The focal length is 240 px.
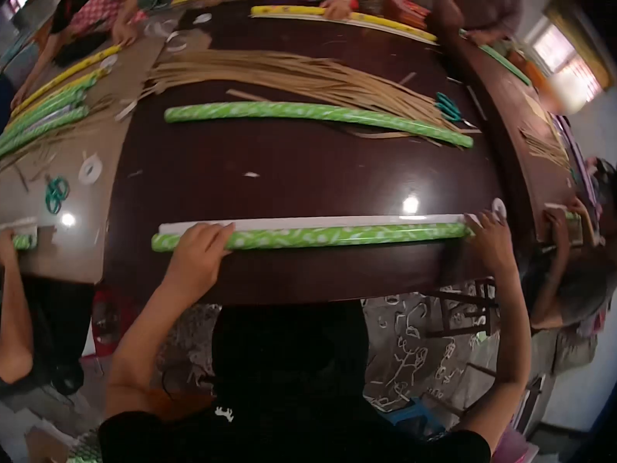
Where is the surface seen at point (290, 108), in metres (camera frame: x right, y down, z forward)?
(-0.028, -0.225, 0.392)

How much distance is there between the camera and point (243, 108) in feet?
1.254

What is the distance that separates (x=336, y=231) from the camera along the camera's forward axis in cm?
35.8

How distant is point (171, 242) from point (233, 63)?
40.5cm

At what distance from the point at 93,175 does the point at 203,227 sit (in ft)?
1.011

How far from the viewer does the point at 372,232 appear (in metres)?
0.364

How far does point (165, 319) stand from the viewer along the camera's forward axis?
26.1cm

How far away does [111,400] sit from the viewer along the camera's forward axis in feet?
0.586

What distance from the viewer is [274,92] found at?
0.514 m

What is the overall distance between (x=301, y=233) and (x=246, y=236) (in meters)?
0.079

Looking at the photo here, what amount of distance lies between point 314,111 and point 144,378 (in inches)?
20.68

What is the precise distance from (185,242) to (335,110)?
1.164 feet

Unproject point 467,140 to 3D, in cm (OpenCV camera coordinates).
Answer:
(41.3, -22.9, 47.1)

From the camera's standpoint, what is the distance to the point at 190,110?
364 millimetres

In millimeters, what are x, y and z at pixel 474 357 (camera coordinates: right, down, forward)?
(1184, 859, 1171)

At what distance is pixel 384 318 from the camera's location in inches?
44.71

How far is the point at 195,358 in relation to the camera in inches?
35.45
